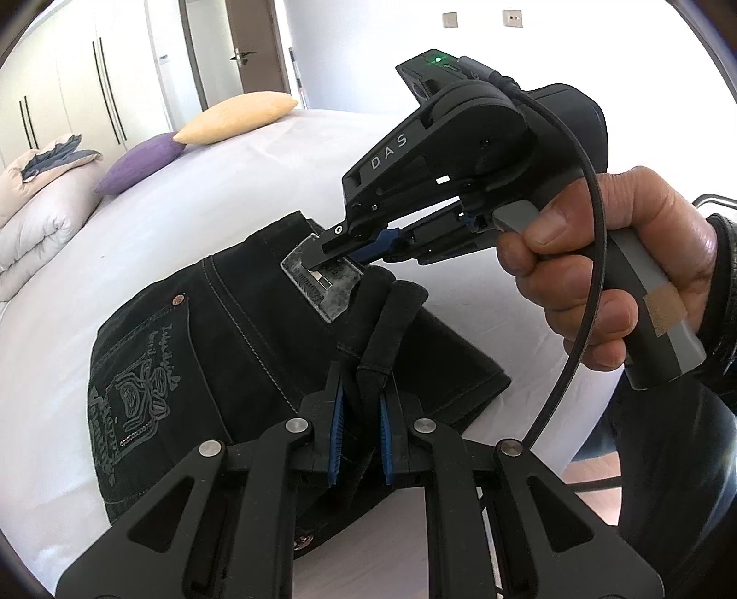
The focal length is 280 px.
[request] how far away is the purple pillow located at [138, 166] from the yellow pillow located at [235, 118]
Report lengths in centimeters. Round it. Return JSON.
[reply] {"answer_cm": 40}
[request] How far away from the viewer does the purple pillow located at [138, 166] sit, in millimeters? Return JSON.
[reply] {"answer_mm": 693}
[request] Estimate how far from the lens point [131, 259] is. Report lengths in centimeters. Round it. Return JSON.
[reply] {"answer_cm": 37}
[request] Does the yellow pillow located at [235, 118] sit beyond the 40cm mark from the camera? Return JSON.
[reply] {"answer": true}
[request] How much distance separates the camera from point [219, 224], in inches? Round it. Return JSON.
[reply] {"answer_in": 15}
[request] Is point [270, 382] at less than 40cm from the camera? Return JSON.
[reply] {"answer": true}
